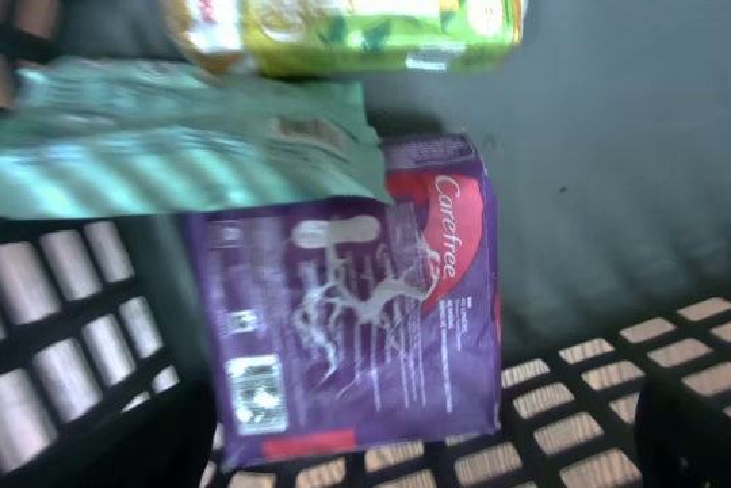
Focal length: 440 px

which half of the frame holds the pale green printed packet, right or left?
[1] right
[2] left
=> 2
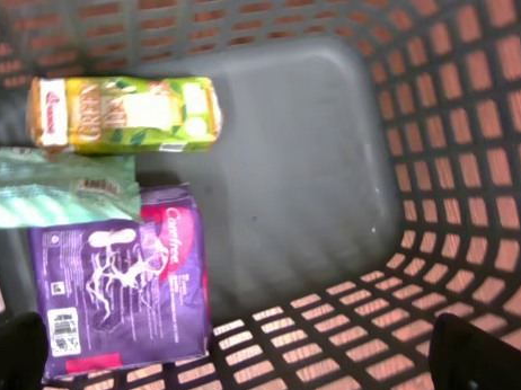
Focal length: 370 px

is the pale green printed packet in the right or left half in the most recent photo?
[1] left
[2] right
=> 1
